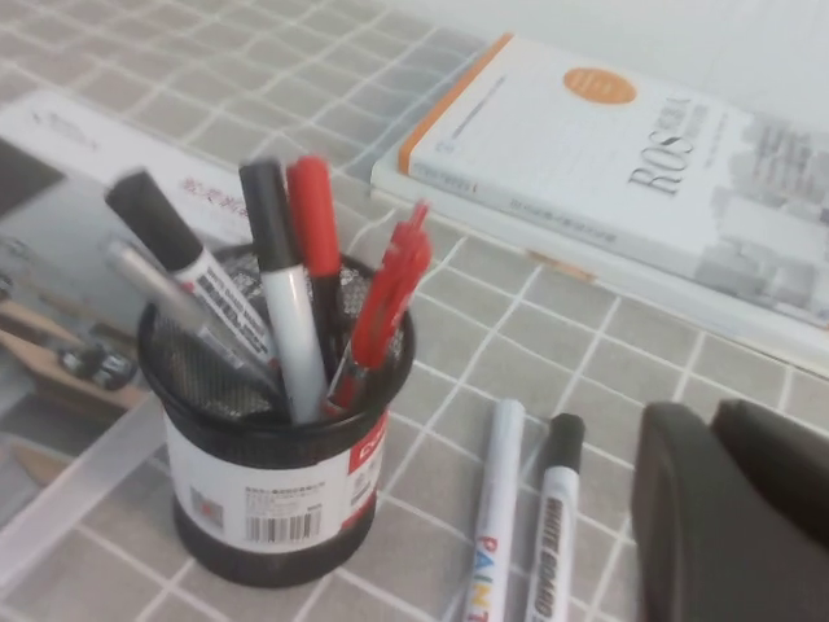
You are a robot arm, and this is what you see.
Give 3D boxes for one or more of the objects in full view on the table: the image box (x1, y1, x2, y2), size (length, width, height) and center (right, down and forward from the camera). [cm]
white paint marker: [105, 170, 277, 368], [5.0, 1.1, 14.0], [-7.7, 1.5, 28.7] cm

